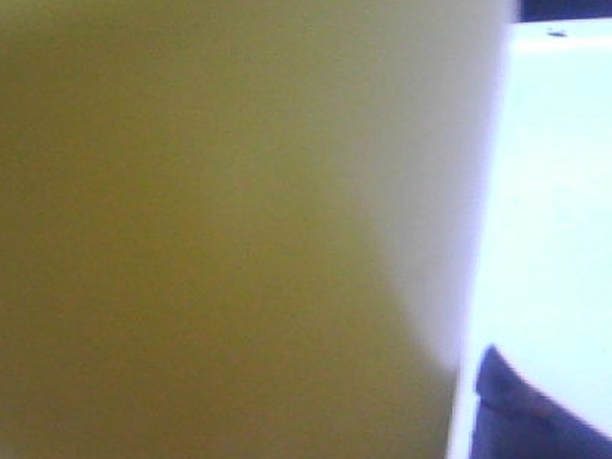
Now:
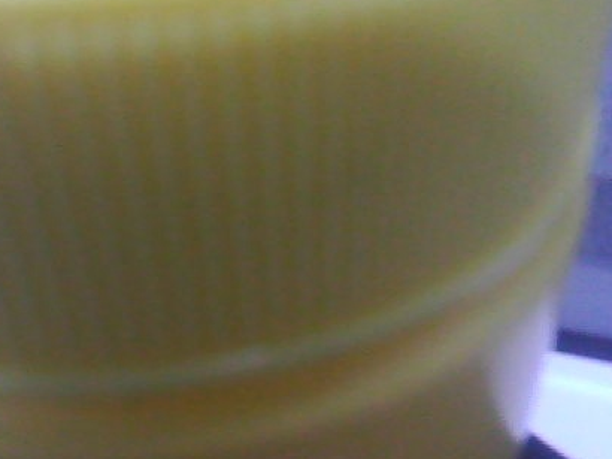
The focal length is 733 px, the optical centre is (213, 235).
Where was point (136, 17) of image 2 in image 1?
out of view
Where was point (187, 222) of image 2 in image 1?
out of view
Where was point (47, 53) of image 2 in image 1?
out of view
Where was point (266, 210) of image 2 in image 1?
out of view
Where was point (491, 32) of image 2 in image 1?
out of view
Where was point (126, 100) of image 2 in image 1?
out of view
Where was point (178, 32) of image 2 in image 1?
out of view
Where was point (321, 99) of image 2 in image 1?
out of view
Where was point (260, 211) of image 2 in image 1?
out of view
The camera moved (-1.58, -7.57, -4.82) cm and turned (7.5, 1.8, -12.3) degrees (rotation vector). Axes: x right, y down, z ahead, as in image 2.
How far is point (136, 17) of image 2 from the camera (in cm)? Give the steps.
In image 1: out of view, so can't triangulate
Estimated depth ~ 11.0 cm
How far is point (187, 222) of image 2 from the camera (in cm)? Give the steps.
In image 1: out of view, so can't triangulate
Estimated depth ~ 9.1 cm
